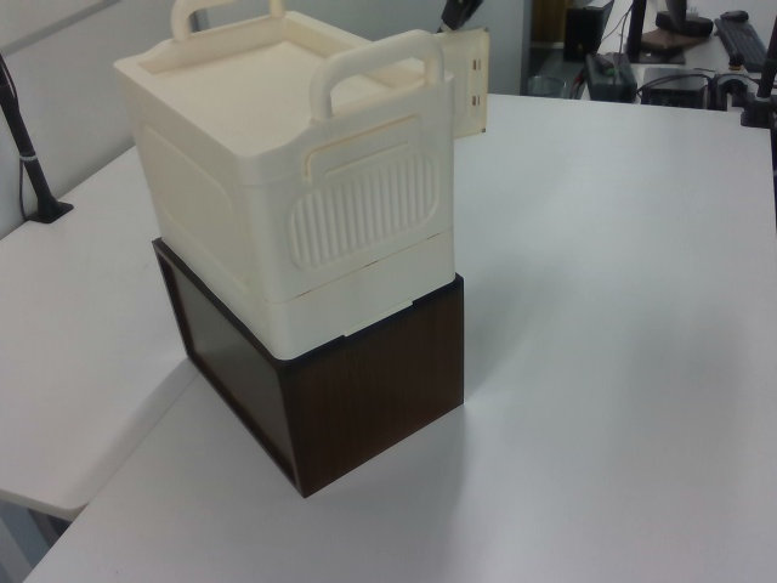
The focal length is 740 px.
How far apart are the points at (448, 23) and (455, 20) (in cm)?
3.3
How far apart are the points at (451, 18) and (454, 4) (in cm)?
3.8
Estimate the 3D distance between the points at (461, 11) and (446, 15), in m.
0.037
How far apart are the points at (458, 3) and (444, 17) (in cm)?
4.7
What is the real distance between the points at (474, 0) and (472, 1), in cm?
0.3
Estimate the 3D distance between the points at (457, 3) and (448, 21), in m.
0.048
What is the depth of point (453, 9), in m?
1.005
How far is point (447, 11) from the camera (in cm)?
101.5
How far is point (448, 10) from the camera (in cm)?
101.1
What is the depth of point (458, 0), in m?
0.984
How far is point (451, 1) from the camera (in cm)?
99.3
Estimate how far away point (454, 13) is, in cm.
100.9
